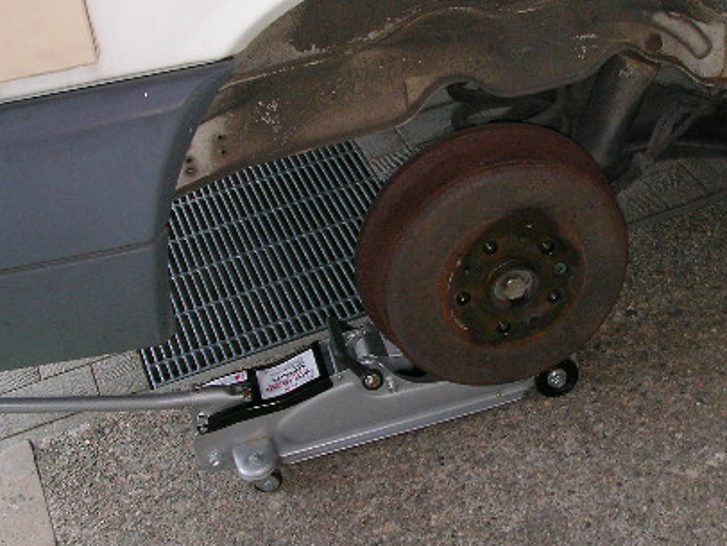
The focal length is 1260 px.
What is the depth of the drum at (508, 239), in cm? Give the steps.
Opposite edges: (356, 255), (628, 255)
True size ≈ 30.4 cm
Apparent size = 628 − 356 = 272 px
Distance = focal length × true size ÷ apparent size = 1260 × 30.4 ÷ 272 = 140.8 cm
